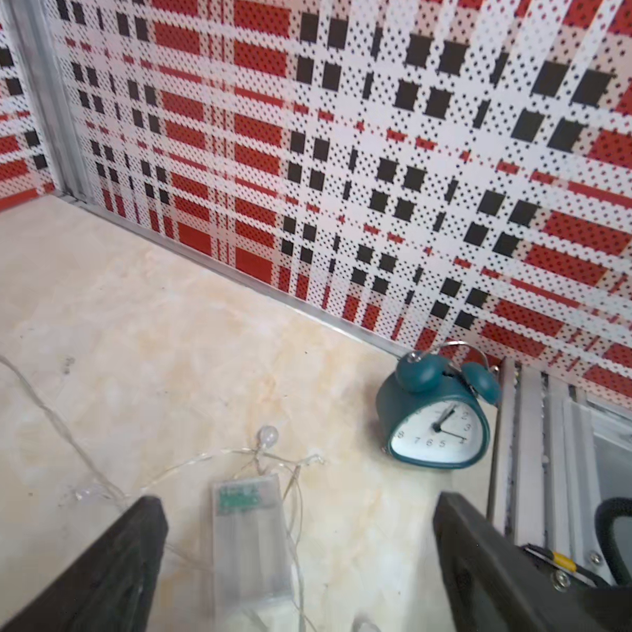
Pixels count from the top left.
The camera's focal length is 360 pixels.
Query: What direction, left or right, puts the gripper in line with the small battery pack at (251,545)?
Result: left
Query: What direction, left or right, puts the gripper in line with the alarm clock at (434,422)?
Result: right
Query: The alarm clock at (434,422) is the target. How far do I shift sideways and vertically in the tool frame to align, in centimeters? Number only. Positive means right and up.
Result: (11.1, -11.7)
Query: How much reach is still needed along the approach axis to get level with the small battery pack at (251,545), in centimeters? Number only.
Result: 9.7
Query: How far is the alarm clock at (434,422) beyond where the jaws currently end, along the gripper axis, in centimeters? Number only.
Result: 15.7
